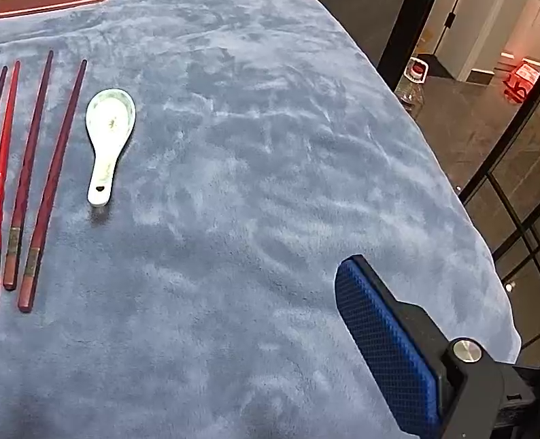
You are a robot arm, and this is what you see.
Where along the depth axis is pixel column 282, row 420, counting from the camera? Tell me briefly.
Relative to the camera, pixel column 282, row 420 sits at a depth of 211mm.
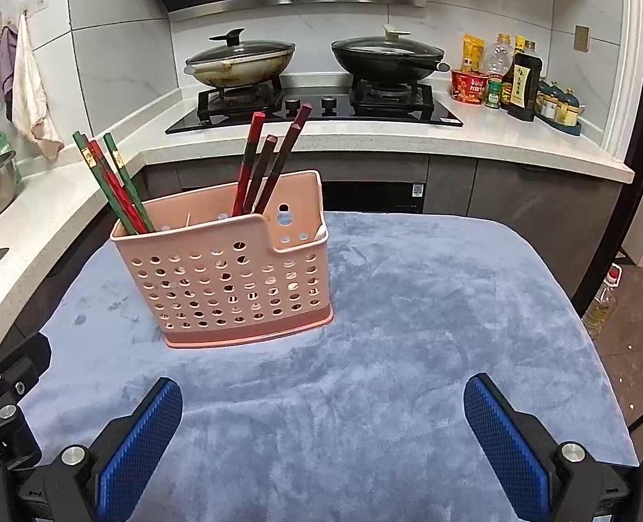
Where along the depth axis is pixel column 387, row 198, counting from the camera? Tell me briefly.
Relative to the camera, pixel column 387, row 198 sits at a depth of 825mm.
